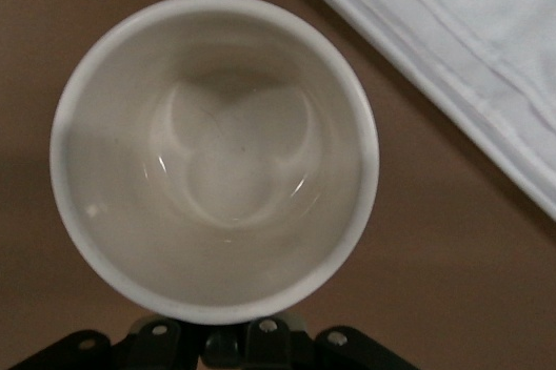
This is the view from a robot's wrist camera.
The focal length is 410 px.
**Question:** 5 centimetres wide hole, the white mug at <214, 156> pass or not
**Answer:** No

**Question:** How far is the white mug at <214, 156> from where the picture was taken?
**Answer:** Approximately 19.4 centimetres

